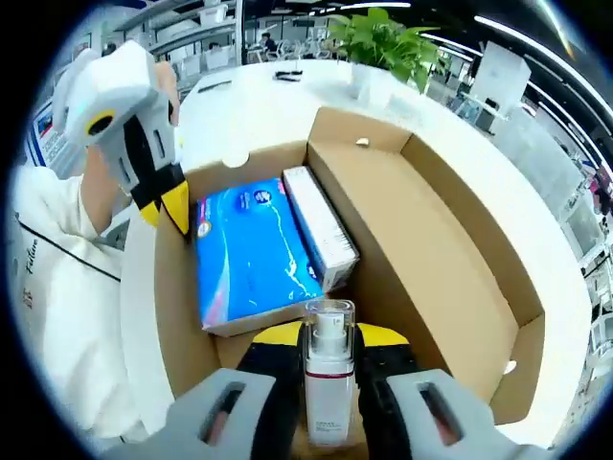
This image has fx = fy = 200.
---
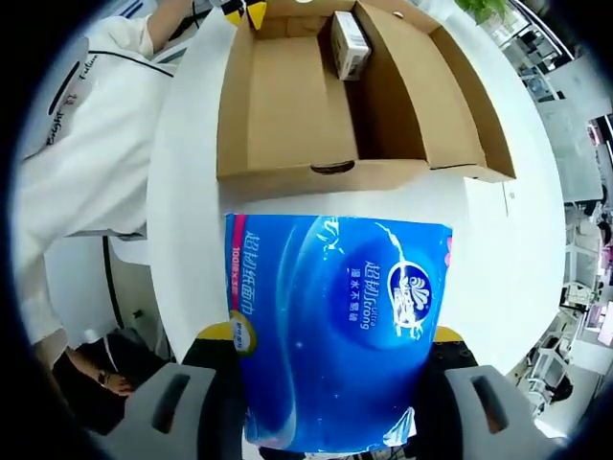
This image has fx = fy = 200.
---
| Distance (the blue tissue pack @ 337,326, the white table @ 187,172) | 23.9 centimetres |
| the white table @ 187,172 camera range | 19.6 centimetres |
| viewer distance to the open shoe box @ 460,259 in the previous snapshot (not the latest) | 15.8 centimetres |
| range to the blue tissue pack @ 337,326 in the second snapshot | 6.2 centimetres |
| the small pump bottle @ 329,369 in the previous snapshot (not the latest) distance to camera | 9.2 centimetres |
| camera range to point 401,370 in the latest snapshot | 6.2 centimetres |
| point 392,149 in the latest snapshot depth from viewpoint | 17.8 centimetres |
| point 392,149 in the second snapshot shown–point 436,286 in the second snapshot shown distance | 15.5 centimetres |
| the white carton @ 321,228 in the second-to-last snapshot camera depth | 16.4 centimetres |
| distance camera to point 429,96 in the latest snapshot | 14.7 centimetres |
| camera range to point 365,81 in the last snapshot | 19.7 centimetres |
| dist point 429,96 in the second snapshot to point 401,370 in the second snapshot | 22.4 centimetres |
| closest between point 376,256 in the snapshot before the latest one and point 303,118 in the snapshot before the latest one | Point 376,256 in the snapshot before the latest one |
